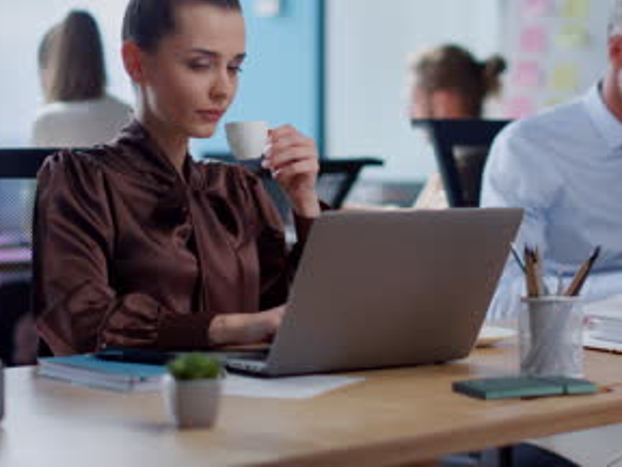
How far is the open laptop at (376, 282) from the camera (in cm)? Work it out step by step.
Edges: (228, 366), (521, 211)
True span ≈ 38.2 cm
Apparent span = √((521 - 228)² + (366 - 211)²) = 331 px
Focal length ≈ 1330 px
Depth = focal length · true span / apparent span = 1330 · 38.2 / 331 = 153.5 cm
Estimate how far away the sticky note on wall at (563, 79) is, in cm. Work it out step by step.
Edges: (550, 77), (579, 77)
True span ≈ 9.4 cm
Apparent span = 579 - 550 = 29 px
Depth = focal length · true span / apparent span = 1330 · 9.4 / 29 = 431.1 cm
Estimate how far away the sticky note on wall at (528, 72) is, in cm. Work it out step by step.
Edges: (510, 73), (542, 73)
True span ≈ 10.8 cm
Apparent span = 542 - 510 = 32 px
Depth = focal length · true span / apparent span = 1330 · 10.8 / 32 = 448.9 cm
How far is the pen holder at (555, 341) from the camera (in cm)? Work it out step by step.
Edges: (550, 295), (550, 376)
True span ≈ 9.4 cm
Apparent span = 376 - 295 = 81 px
Depth = focal length · true span / apparent span = 1330 · 9.4 / 81 = 154.3 cm
